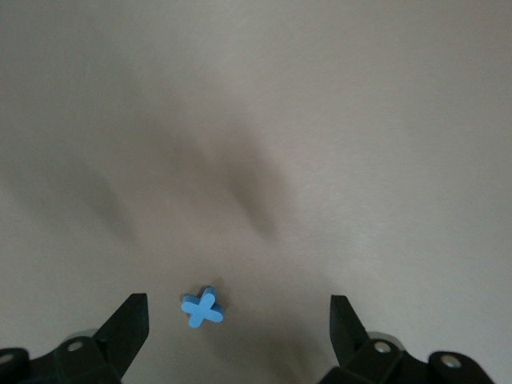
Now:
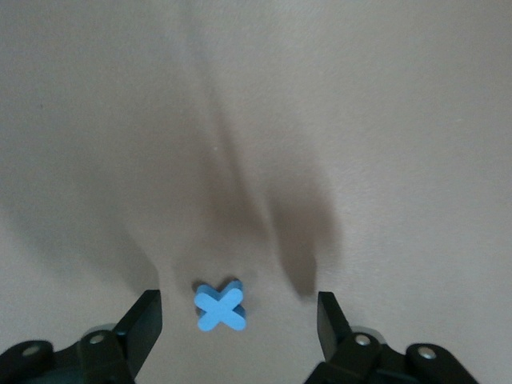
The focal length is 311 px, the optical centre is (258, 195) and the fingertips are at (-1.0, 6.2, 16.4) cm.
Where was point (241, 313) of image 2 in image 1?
[219, 310]
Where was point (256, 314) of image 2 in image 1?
[233, 309]
